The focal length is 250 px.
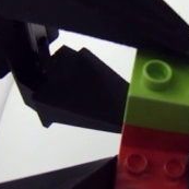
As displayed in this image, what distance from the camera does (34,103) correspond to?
0.465 feet

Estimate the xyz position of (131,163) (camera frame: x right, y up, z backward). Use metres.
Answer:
(0.014, -0.027, -0.096)

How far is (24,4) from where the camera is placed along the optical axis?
0.081 meters

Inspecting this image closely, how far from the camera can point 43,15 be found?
81 mm

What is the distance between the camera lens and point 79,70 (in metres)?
0.150

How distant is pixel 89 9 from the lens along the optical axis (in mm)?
73

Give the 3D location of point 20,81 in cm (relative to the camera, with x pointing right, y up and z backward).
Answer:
(-4.4, 0.8, -14.3)

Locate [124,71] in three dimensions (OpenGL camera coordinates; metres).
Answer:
(0.047, 0.036, -0.383)

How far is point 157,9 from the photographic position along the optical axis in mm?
73

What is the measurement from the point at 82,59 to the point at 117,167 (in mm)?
80

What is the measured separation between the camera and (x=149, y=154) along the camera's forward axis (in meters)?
0.097

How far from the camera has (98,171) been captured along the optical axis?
0.077m

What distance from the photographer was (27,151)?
1.673 feet

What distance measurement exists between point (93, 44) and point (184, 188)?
46.1 centimetres

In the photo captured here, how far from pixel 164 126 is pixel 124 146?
25 millimetres

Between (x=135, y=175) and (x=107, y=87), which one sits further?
(x=107, y=87)

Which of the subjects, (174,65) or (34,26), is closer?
(174,65)

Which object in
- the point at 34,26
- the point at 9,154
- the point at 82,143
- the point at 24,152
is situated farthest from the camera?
the point at 9,154

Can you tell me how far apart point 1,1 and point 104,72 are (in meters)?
0.079

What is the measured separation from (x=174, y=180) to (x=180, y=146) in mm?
14

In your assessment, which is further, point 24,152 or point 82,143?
point 24,152

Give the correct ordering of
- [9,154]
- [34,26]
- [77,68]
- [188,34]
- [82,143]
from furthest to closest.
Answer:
[9,154] → [82,143] → [77,68] → [34,26] → [188,34]

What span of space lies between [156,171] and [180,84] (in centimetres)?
4.0
